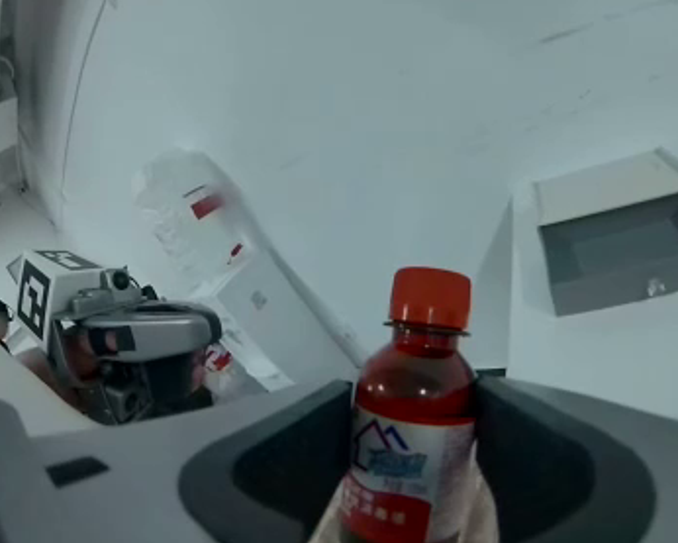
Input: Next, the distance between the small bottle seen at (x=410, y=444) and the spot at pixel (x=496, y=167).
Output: Approx. 643 millimetres
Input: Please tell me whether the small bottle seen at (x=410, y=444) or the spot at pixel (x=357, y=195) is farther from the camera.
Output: The spot at pixel (x=357, y=195)
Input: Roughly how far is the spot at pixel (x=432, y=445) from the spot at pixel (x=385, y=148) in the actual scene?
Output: Approx. 688 millimetres
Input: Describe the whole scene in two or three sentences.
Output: A gripper with dark, rounded jaws holds a bottle of reddish liquid with a red cap and a printed label. Behind it is a pale surface with a white plastic package and a whitish box-like object with a grey recess. On the left is another device carrying black-and-white square markers.
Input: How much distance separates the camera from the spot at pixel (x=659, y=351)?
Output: Approx. 173 millimetres
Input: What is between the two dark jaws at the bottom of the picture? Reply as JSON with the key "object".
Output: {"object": "bottle"}
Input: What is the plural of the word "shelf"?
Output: The plural of "shelf" is "shelves".
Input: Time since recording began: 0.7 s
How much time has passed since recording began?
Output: 0.7 s have passed since recording began.
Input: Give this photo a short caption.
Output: Gripper holding a red-capped bottle
